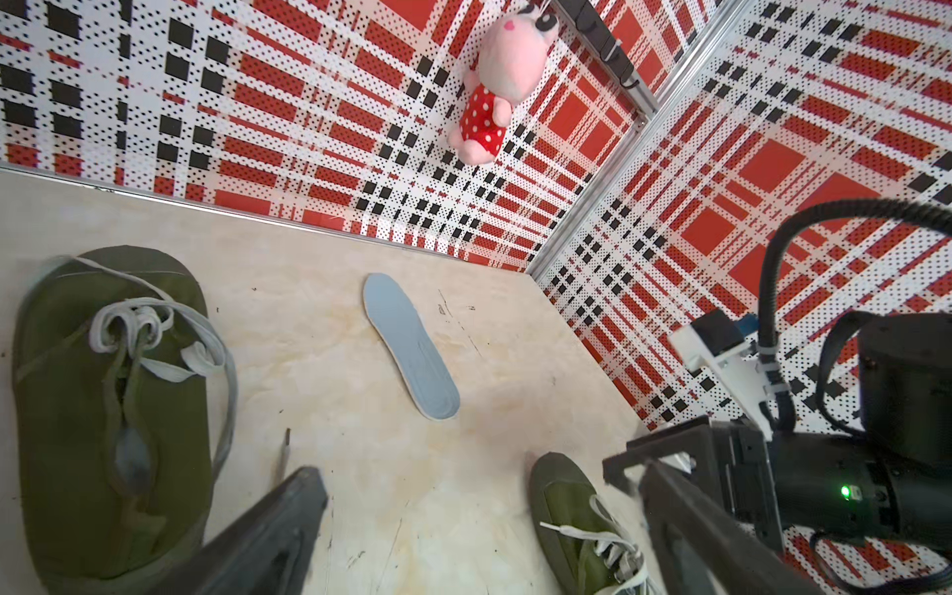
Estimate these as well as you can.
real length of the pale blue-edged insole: 23 cm
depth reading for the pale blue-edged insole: 47 cm
